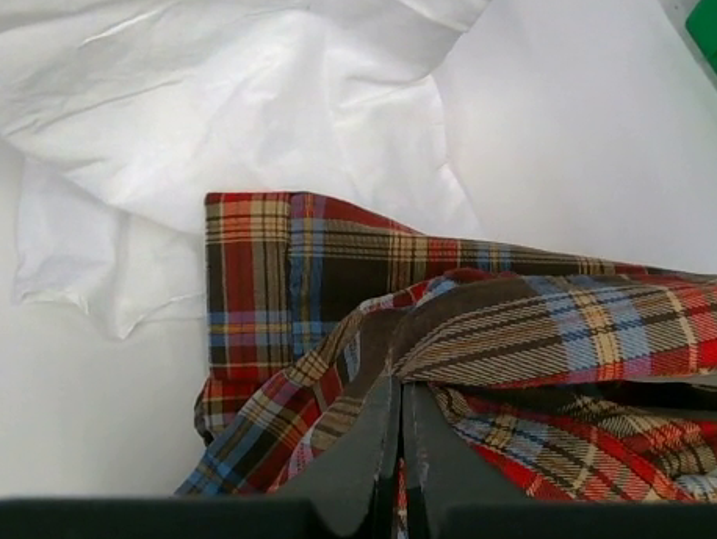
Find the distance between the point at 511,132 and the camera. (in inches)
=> Roughly 20.3 in
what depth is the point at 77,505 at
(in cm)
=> Roughly 3.4 cm
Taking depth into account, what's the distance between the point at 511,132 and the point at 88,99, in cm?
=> Roughly 32.0 cm
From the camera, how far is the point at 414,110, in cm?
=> Roughly 44.9 cm
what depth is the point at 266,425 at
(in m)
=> Roughly 0.309 m
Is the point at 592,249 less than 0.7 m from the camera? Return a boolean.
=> True
